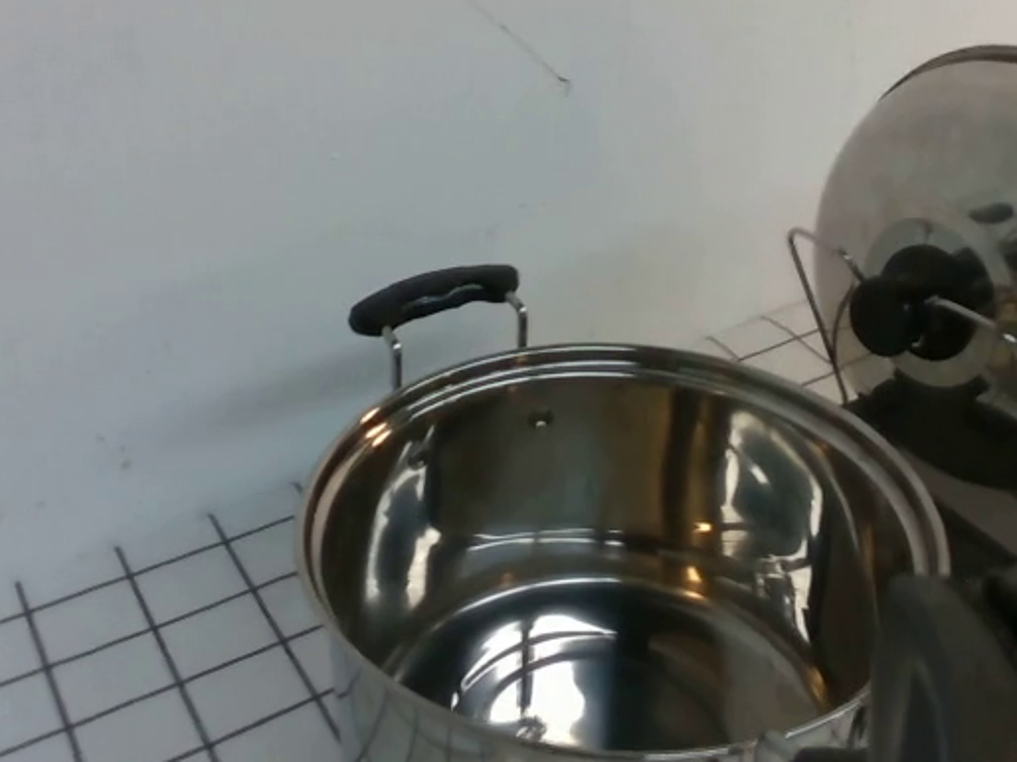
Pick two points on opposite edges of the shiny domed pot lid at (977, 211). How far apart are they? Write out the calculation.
True size ~ 21.5 cm
Edge pixels: (977, 48), (977, 481)
Size in the image = 481 - 48 = 433 px
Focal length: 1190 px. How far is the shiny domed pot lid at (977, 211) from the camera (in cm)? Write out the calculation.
Distance from the camera = focal length * true size / size in the image = 1190 * 21.5 / 433 = 59.1 cm
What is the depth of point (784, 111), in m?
0.752
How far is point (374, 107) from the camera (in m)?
0.610
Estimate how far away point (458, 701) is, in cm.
53.5
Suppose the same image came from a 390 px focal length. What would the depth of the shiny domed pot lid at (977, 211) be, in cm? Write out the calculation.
Distance from the camera = focal length * true size / size in the image = 390 * 21.5 / 433 = 19.4 cm
